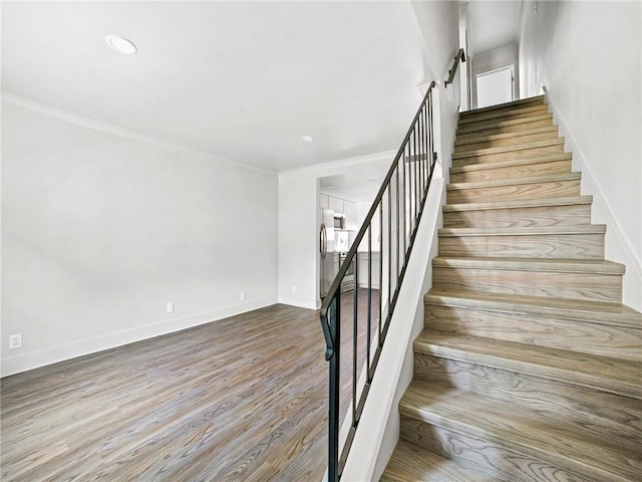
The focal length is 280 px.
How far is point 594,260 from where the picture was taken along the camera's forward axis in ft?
4.86

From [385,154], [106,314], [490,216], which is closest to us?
[490,216]

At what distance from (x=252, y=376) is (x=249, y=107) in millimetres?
2496

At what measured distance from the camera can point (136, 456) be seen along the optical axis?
1552 mm

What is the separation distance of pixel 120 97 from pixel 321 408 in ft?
10.1

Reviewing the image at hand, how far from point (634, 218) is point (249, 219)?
439 centimetres

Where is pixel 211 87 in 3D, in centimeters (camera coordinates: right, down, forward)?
(-93, -129, 237)

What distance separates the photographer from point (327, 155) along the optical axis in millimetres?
4289

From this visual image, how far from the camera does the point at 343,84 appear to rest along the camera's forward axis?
2.36m

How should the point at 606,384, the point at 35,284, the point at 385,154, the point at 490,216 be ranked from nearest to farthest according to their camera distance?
the point at 606,384
the point at 490,216
the point at 35,284
the point at 385,154

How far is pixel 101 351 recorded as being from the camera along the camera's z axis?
300cm

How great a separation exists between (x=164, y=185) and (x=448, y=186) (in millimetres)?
3349

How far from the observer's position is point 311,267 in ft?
16.2

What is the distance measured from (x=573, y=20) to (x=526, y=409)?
2.69 meters

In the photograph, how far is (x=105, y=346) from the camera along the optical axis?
10.0ft

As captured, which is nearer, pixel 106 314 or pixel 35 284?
pixel 35 284

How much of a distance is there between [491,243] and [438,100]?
1.30 metres

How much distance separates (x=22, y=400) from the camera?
2121 mm

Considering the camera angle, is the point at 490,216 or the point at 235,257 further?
the point at 235,257

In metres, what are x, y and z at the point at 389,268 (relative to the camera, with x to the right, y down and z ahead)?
(0.33, 0.13, 1.36)

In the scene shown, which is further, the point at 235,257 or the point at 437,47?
the point at 235,257

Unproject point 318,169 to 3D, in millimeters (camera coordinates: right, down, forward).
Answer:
(-43, -1242, 4859)

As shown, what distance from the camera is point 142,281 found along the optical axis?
3391 mm
